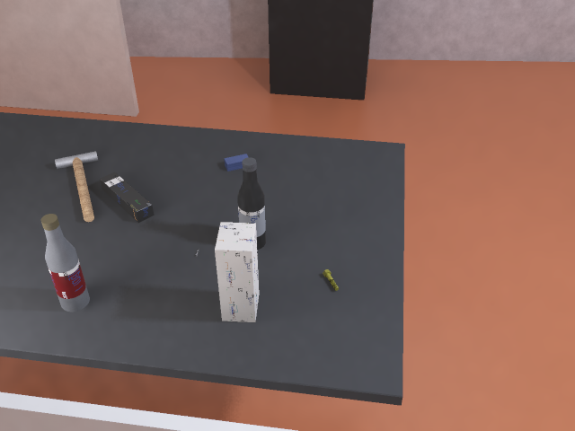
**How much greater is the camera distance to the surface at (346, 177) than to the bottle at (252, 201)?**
1.0ft more distance.

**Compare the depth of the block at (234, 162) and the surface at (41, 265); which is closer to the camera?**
The surface at (41, 265), by the look of it.

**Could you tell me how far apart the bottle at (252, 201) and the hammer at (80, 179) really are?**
1.7ft

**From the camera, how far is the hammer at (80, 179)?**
It's 5.4ft away.

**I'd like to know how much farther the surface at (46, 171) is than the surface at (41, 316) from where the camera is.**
About 1.3ft.

